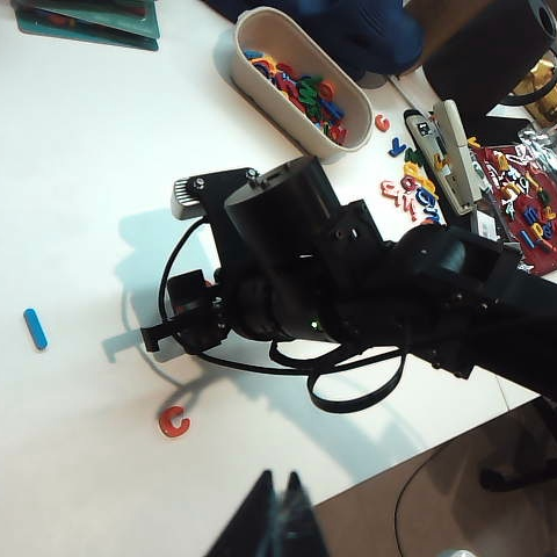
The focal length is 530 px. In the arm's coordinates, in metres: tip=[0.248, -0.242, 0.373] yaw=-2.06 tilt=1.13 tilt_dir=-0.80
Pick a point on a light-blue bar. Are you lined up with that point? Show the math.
Light-blue bar: at (36, 328)
Where the gripper would land if lowered straight down: (28, 556)
Offset right in the image ≈ -0.036 m
Offset up in the image ≈ 0.149 m
Image right, in the arm's axes = (cos(yaw), sin(yaw)) = (cos(-2.06), sin(-2.06)) = (-0.470, -0.883)
Image up, in the arm's axes = (-sin(yaw), cos(yaw)) = (0.883, -0.470)
Move = offset right × image right + offset up × image up = -0.036 × (-0.470, -0.883) + 0.149 × (0.883, -0.470) = (0.148, -0.038) m
Target = tip + move = (0.248, -0.242) + (0.148, -0.038) = (0.396, -0.280) m
Distance to move = √(0.148² + (-0.038)²) = 0.153 m
Lined up (within 0.02 m)? 0.153 ≥ 0.02, so no
